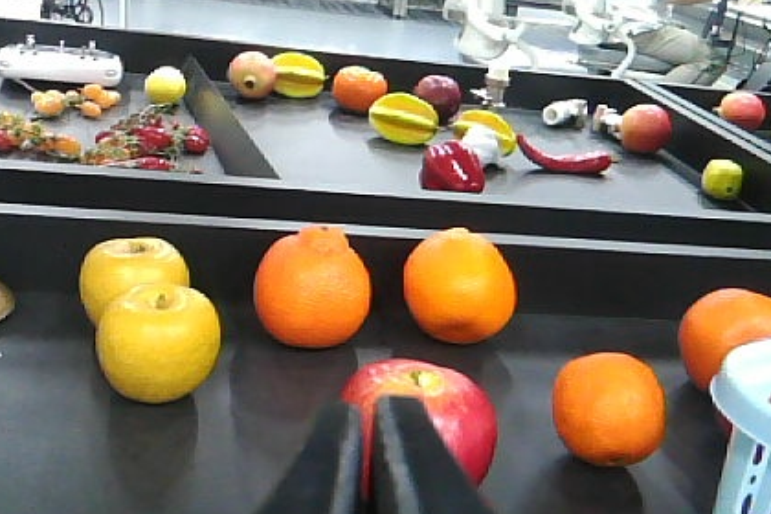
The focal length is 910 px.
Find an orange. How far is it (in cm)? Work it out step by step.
Pixel: (459, 285)
Edges: (433, 236), (484, 338)
Apparent size = sqrt((484 - 433)^2 + (338 - 236)^2) = 114 px
Actual size ≈ 9.4 cm
Distance = focal length * actual size / apparent size = 910 * 9.4 / 114 = 75.0 cm
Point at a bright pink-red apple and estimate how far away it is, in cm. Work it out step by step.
Pixel: (643, 133)
Edges: (619, 129), (670, 129)
Apparent size = 670 - 619 = 51 px
Actual size ≈ 7.7 cm
Distance = focal length * actual size / apparent size = 910 * 7.7 / 51 = 137.4 cm
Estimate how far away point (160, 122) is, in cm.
117.5
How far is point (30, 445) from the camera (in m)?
0.563
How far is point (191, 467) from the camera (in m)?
0.565
